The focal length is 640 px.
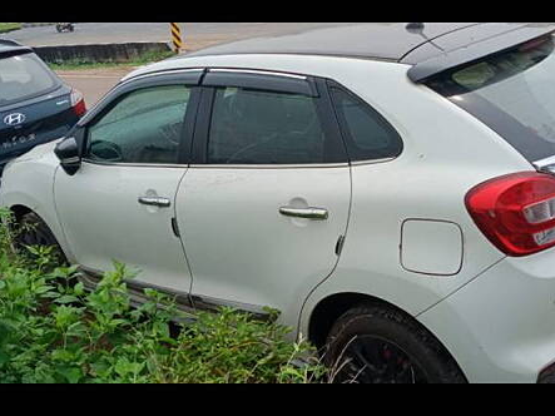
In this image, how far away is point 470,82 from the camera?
2544mm

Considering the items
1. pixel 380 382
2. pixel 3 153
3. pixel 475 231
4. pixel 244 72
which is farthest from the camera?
pixel 3 153

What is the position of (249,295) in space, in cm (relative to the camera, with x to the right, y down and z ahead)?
(-13, 42, 305)

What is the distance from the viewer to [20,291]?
9.55ft

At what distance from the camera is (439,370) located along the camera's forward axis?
2393mm

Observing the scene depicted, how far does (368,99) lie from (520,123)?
61 cm

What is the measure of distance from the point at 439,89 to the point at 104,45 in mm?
16258

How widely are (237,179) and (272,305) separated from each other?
0.61m

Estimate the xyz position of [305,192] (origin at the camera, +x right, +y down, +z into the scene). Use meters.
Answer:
(0.12, -0.07, 2.73)

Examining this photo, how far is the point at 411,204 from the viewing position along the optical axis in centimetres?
239

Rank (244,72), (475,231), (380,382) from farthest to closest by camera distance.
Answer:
(244,72) → (380,382) → (475,231)

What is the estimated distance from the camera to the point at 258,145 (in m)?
3.04

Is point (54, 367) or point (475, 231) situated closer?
point (475, 231)

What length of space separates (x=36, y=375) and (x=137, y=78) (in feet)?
5.85

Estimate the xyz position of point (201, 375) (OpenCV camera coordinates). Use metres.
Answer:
(-0.29, 0.63, 2.45)

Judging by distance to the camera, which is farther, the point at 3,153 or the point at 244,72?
the point at 3,153

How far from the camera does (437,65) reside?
8.33 ft

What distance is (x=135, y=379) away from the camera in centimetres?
242

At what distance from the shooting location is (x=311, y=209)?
2686 mm

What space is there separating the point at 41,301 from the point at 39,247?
47 centimetres

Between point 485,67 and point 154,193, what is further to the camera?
point 154,193

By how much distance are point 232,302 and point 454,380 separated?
118 cm

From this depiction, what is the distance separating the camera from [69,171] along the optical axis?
4.04 metres
